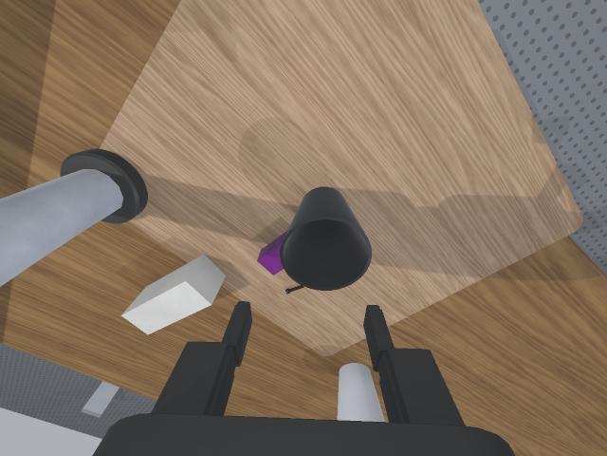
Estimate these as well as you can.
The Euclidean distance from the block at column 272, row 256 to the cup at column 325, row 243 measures 7.2 centimetres.
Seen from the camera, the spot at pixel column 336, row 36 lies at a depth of 21.8 centimetres.
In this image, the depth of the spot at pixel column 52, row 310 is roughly 43.5 centimetres.
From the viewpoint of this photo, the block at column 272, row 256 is 31.1 centimetres away.
